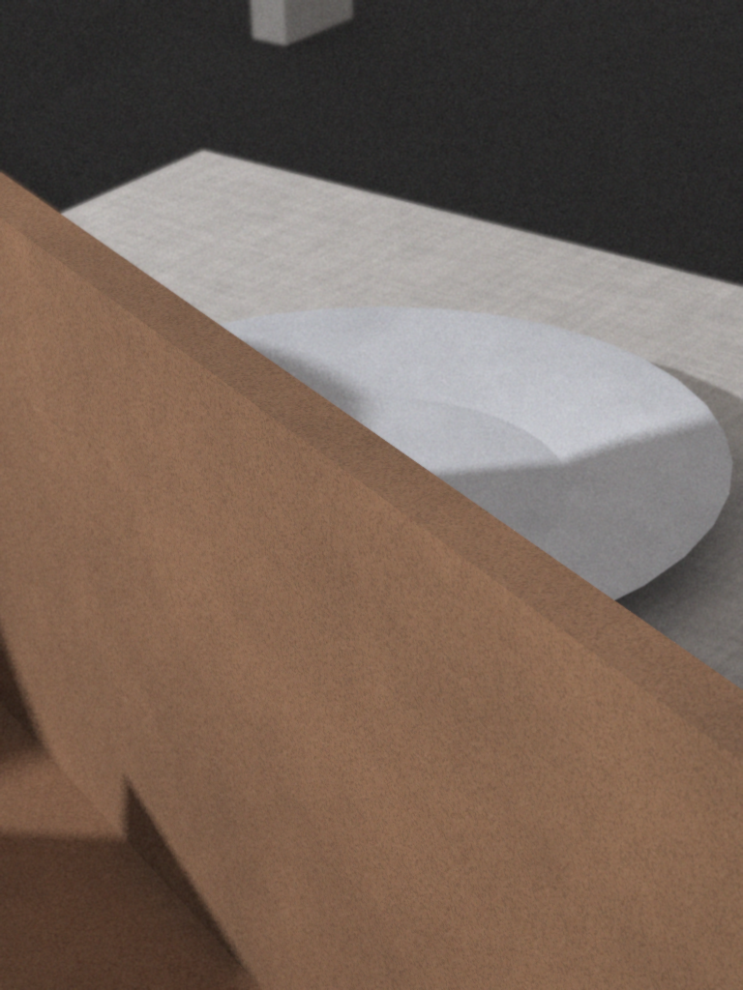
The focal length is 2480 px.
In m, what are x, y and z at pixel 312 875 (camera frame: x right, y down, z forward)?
(-0.013, 0.086, 0.559)

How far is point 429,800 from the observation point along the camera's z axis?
496 millimetres

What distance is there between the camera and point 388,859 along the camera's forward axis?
0.52 metres

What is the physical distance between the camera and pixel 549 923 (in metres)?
0.47

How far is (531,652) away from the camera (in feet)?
1.45

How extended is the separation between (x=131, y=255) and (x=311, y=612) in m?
0.54

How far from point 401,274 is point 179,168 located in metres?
0.16

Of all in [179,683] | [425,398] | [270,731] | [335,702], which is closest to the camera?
[335,702]

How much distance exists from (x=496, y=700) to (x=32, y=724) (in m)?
0.28

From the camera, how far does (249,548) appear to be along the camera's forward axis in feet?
1.76

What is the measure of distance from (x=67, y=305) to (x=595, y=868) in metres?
0.22

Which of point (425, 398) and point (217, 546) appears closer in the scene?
point (217, 546)

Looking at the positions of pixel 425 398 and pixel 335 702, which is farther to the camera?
pixel 425 398

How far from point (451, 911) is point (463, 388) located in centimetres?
41.0

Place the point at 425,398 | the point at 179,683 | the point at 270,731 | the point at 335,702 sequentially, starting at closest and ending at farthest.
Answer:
1. the point at 335,702
2. the point at 270,731
3. the point at 179,683
4. the point at 425,398

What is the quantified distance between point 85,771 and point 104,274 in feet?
0.53

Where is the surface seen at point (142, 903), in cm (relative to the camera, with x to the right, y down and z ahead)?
(-5.9, 10.6, 63.9)

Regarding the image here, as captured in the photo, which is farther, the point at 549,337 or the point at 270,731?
the point at 549,337

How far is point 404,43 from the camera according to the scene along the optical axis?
360.7cm

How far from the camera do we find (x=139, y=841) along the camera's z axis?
65.5cm

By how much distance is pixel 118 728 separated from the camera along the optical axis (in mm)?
644

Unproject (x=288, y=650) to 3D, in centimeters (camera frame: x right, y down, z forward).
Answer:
(-1.8, 3.4, 53.5)

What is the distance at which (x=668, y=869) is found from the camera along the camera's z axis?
0.42 metres
